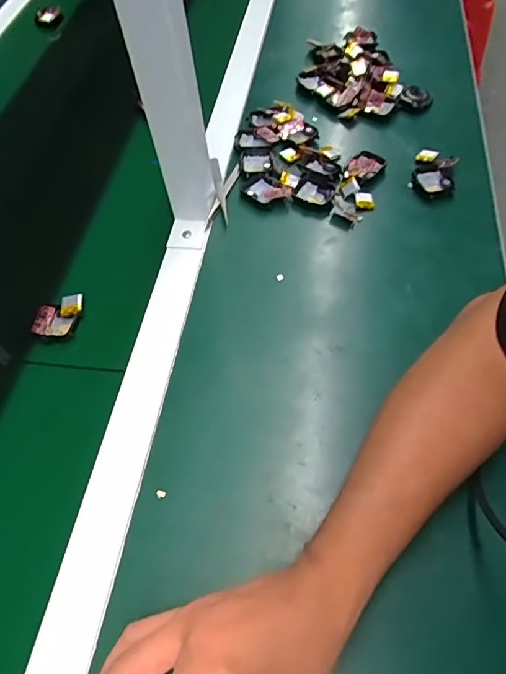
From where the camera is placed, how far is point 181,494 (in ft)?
1.195

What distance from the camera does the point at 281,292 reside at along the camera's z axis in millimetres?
464

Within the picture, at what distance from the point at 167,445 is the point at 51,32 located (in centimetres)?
75.0

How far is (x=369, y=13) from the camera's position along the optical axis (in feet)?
2.288

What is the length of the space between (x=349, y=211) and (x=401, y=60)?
385 mm

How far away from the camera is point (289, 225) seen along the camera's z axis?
0.511 m

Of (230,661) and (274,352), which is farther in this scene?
(274,352)

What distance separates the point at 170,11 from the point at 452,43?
19.00 inches

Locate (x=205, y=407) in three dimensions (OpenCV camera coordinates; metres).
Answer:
(-0.040, 0.060, 0.401)

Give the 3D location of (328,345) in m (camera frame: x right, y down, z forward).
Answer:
(0.067, 0.007, 0.426)

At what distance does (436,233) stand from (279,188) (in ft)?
0.556

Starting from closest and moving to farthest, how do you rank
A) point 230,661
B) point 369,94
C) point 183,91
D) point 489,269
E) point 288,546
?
point 230,661
point 288,546
point 183,91
point 489,269
point 369,94

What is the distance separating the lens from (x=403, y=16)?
0.655 m

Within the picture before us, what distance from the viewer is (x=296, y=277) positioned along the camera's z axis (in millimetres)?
470

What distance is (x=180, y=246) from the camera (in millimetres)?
501

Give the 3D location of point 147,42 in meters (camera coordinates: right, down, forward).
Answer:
(-0.081, -0.226, 0.366)

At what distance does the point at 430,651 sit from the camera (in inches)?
11.82

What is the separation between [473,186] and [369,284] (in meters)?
0.185

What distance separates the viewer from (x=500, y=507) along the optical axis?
0.353m

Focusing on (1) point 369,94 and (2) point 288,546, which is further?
(1) point 369,94

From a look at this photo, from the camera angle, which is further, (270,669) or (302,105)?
(302,105)

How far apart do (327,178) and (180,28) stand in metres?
0.209

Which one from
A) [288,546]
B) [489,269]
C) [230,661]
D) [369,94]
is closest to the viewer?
[230,661]
